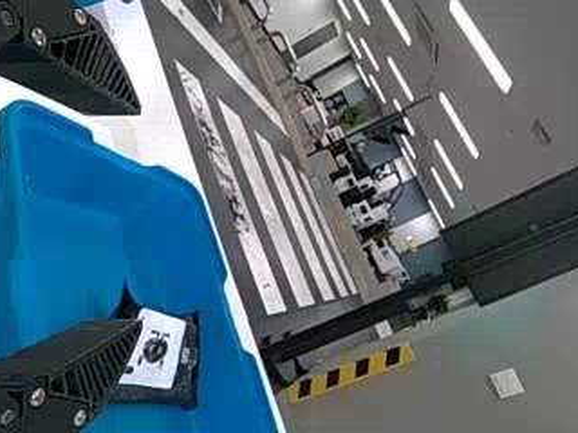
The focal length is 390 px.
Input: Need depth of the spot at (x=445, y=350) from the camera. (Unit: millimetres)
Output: About 2154 mm
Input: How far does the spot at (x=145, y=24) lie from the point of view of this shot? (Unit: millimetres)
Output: About 786 mm
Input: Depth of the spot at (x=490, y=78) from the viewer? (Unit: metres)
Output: About 4.47 m
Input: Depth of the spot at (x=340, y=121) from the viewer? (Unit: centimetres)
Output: About 868 cm
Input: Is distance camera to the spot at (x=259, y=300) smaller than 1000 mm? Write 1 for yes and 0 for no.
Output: 0
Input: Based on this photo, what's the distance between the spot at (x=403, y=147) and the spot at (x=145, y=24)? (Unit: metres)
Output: About 9.40 m
